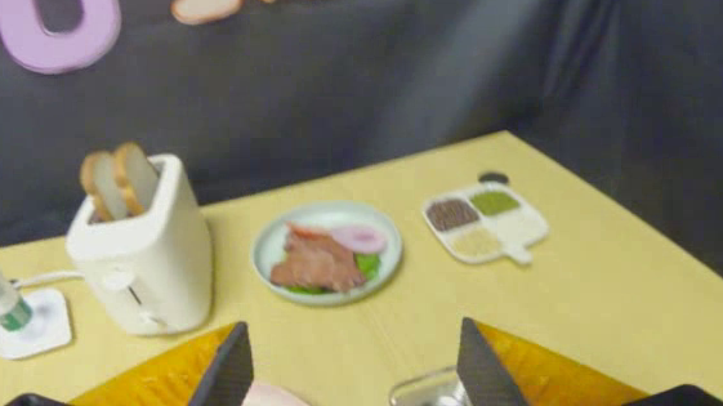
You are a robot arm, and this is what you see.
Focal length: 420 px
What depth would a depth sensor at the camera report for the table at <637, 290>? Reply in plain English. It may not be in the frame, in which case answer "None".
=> It's about 45 centimeters away.
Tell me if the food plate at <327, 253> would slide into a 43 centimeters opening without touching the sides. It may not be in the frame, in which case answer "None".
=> yep
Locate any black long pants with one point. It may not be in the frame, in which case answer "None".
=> None
